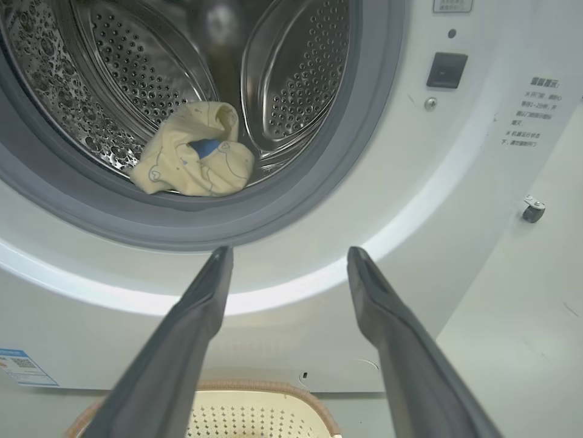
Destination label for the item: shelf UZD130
Prompt: Which one is closer to the lens, the grey gasket located at (192, 222) or point (469, 319), in this image?
Response: grey gasket located at (192, 222)

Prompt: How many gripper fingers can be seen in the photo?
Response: Two

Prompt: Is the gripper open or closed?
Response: The gripper is open.

Prompt: From this vantage point, how far off is point (398, 60), in mm?
Response: 189

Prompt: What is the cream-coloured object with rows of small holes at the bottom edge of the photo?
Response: A basket

Prompt: What's farther from the viewpoint: the blue label sticker located at (20, 365) or the steel drum located at (144, 79)?
Response: steel drum

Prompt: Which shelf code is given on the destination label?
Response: UZD130

